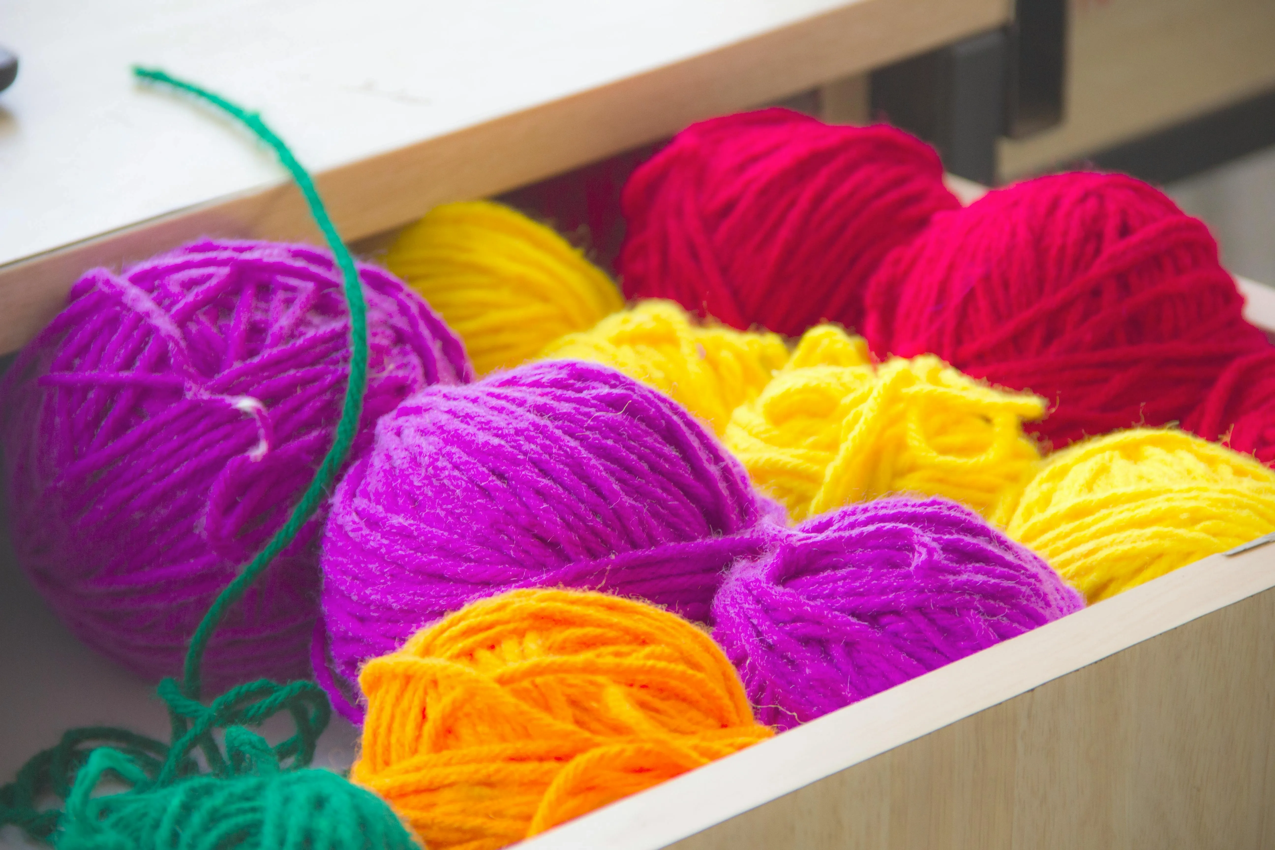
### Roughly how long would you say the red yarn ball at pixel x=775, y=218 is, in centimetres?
8.5

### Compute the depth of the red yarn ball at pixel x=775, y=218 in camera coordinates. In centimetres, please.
48.4

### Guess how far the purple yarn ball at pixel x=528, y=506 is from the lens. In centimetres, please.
37.6

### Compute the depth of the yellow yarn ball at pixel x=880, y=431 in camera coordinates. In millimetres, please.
418

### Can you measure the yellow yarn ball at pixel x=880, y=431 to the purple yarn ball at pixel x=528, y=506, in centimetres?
8.8

